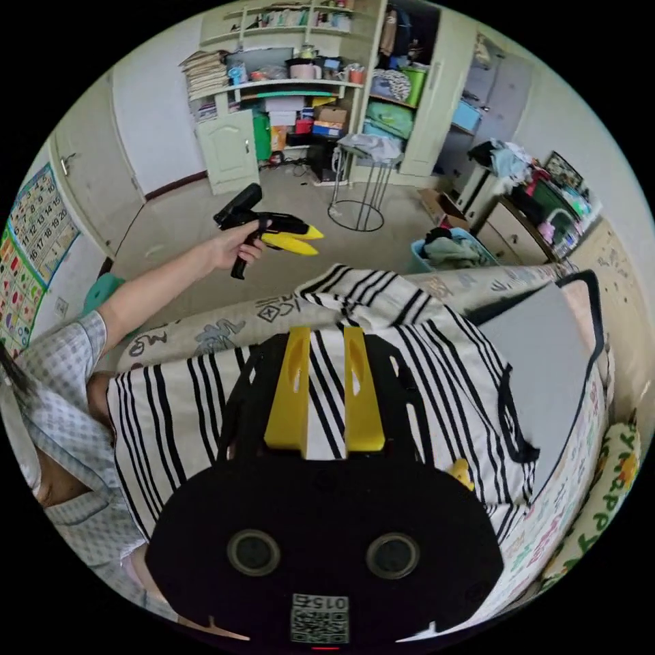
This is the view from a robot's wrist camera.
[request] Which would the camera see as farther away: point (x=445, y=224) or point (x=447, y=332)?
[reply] Point (x=445, y=224).
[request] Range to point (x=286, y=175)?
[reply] Somewhere near 1.56 m.
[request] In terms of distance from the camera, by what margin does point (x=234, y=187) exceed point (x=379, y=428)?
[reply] 1.33 m behind.
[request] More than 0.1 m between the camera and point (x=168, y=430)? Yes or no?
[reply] Yes.
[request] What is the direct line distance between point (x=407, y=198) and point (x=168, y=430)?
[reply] Close to 2.28 m.
